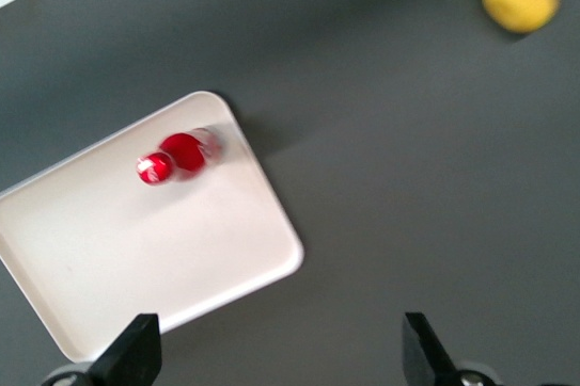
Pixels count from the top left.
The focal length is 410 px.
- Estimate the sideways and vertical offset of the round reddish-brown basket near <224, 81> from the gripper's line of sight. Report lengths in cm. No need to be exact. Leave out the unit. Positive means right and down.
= no round reddish-brown basket in view
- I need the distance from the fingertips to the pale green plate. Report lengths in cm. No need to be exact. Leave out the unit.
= no pale green plate in view
